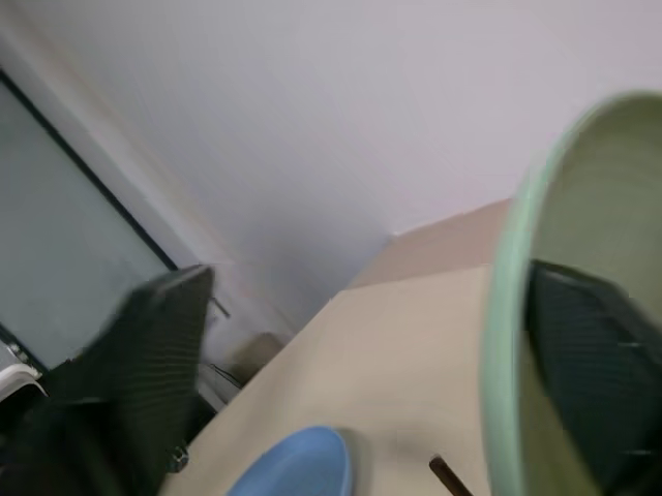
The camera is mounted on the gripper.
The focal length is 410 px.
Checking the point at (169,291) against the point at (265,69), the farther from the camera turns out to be the point at (265,69).
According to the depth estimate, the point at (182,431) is 0.08 m from the camera.
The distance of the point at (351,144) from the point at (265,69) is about 0.25 m.
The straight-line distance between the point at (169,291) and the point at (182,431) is 0.03 m.
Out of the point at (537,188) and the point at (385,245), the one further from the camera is the point at (385,245).
